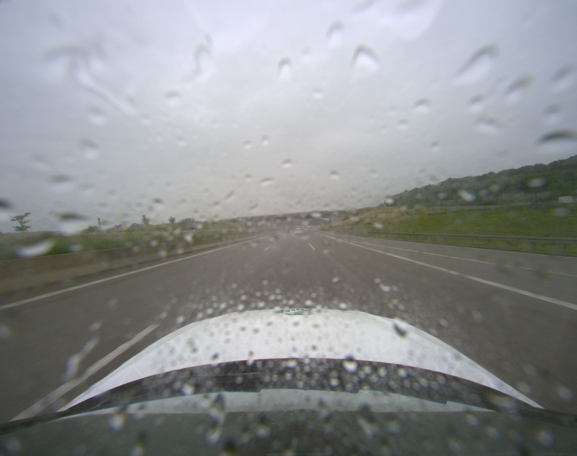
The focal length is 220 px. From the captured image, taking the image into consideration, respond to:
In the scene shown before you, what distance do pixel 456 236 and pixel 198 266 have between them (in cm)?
2044

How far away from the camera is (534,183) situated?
59.2 feet

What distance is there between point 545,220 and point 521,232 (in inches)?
63.2

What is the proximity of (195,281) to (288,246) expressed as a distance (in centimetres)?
1192

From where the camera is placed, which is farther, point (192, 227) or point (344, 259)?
point (192, 227)

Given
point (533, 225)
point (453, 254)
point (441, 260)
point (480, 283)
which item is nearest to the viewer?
point (480, 283)

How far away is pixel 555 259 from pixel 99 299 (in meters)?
16.2

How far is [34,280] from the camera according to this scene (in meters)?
5.89

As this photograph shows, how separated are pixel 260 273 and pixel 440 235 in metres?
20.1

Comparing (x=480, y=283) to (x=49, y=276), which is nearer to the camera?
(x=480, y=283)

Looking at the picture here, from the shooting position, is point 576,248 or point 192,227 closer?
point 576,248

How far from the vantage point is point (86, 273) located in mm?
7287

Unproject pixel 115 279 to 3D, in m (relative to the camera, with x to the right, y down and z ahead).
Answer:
(-5.56, 1.64, 6.79)

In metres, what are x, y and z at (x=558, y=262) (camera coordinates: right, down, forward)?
(10.40, 1.39, 8.45)

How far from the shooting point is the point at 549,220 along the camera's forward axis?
15.7 m

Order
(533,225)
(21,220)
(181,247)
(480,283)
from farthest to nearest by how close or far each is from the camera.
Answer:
(21,220) > (533,225) > (181,247) > (480,283)

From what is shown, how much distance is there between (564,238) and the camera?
11.8m

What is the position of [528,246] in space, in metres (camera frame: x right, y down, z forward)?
(15.00, 1.23, 13.75)

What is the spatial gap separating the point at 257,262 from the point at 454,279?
23.4 feet

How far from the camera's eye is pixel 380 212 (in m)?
78.2

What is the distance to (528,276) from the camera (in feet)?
20.6

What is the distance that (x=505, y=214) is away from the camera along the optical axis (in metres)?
19.7

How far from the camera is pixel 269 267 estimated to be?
8411mm
